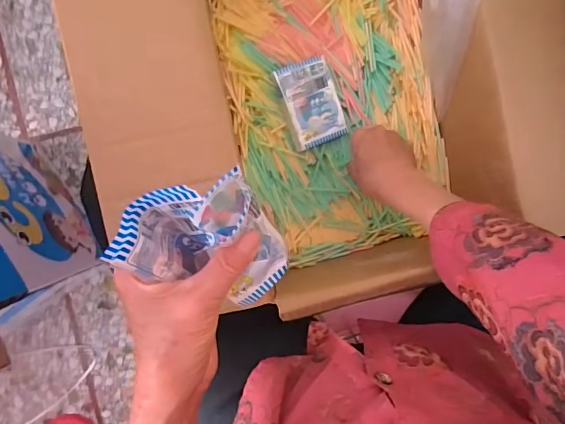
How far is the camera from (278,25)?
55.7cm

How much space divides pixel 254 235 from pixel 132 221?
0.072 m

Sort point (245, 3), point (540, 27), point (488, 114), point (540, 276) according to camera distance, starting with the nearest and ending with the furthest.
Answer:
point (540, 276) < point (540, 27) < point (488, 114) < point (245, 3)

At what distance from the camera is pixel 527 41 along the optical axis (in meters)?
0.403

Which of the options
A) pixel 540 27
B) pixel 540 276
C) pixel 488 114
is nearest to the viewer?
pixel 540 276

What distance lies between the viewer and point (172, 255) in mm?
274

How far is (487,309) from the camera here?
329 mm

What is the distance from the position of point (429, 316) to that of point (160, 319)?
0.389m

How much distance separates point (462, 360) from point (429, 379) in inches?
3.36

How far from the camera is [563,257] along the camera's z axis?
11.38 inches

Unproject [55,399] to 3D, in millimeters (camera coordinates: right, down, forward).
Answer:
(-520, 430, 1019)

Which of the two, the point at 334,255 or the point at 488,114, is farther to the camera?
the point at 334,255

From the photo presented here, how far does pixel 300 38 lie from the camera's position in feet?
1.863

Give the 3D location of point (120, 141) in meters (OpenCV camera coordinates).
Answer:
(-0.146, -0.064, 0.400)

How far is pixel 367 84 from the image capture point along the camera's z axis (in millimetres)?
585

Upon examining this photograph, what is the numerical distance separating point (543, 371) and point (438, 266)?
12.8 centimetres

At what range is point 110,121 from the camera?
0.392 meters

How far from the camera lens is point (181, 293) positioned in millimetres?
264

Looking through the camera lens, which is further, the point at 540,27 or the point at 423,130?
the point at 423,130

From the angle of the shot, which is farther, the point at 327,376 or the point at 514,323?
the point at 327,376

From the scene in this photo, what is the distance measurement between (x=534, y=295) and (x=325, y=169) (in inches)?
13.54

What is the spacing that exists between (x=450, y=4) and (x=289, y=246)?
0.333 metres

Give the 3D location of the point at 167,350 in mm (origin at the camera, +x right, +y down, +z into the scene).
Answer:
(-67, 81, 257)
